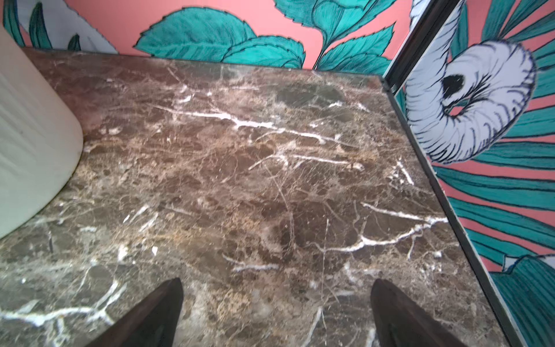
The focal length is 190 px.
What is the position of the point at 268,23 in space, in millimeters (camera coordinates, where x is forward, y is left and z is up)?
(363, 13, 273)

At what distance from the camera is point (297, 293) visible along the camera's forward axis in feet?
0.647

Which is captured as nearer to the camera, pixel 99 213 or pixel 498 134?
pixel 99 213

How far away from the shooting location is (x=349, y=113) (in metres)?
0.341

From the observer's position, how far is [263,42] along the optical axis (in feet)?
1.270

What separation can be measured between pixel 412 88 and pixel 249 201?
1.398ft

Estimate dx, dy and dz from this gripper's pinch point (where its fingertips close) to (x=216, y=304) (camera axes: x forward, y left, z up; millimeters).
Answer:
(92, 55, -61)

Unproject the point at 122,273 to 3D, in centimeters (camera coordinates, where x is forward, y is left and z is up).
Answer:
(19.0, 15.0, -8.5)

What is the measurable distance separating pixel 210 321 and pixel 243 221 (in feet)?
0.307

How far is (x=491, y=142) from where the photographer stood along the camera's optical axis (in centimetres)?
27.6

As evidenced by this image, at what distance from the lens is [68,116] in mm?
237

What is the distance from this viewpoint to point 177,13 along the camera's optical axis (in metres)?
0.343

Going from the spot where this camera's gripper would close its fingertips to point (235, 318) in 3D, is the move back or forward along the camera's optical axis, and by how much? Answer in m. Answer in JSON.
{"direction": "forward", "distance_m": 0.087}

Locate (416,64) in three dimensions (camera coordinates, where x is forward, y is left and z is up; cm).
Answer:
(40.4, -29.5, 22.5)

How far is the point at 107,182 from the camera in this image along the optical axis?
0.763 feet

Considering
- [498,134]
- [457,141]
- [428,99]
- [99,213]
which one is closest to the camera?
[99,213]

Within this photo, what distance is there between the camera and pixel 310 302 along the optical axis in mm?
194

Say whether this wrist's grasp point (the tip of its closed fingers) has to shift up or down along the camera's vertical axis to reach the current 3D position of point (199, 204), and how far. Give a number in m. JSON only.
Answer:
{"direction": "up", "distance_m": 0.023}

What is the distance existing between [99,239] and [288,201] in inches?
8.14

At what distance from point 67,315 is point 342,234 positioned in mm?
275

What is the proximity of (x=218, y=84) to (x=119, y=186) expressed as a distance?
0.703ft

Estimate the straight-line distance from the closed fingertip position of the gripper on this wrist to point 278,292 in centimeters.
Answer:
11.6

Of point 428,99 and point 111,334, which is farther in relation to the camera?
point 428,99

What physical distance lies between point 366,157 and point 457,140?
0.169m

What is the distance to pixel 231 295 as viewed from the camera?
0.191m

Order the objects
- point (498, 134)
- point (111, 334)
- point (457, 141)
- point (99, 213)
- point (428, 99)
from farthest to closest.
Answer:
point (428, 99) > point (457, 141) > point (498, 134) > point (99, 213) > point (111, 334)

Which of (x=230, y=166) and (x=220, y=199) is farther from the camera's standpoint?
(x=230, y=166)
